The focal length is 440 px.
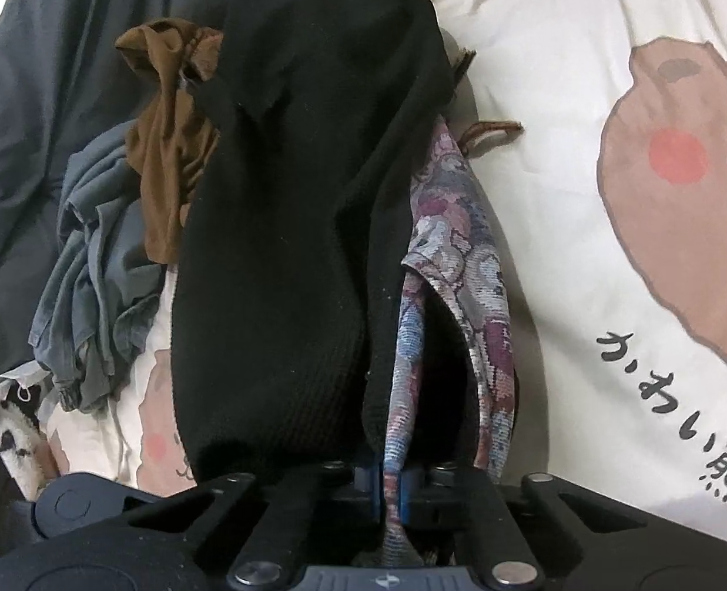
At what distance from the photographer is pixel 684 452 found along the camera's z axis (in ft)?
0.471

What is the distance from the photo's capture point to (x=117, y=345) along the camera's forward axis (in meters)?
0.477

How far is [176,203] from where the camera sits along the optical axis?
1.384 ft

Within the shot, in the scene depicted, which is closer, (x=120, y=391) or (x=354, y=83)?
(x=354, y=83)

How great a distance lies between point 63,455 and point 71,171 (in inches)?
16.37

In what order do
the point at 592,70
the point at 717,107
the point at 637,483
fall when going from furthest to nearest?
the point at 592,70 > the point at 717,107 > the point at 637,483

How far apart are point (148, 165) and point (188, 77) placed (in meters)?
0.108

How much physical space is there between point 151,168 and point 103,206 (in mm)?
86

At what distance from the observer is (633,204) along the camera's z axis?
199 millimetres

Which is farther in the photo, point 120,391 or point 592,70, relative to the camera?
point 120,391

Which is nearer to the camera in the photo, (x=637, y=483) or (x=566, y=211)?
(x=637, y=483)

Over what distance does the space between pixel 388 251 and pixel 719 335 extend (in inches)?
6.16

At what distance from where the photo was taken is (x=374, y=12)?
250 mm

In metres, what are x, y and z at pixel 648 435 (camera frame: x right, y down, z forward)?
(0.126, 0.059, 0.157)

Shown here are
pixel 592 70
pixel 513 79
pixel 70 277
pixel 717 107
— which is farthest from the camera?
pixel 70 277

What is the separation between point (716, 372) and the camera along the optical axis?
14.7cm

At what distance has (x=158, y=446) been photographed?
0.402m

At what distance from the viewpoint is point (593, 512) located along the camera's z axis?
0.221 feet

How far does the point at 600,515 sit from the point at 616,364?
135mm

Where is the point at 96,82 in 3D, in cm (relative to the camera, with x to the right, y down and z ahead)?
(-36.8, -30.3, 46.9)

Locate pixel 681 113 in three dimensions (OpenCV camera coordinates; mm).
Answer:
(183, -115, 193)

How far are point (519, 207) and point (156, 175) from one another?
0.384 meters

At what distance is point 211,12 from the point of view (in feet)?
1.528
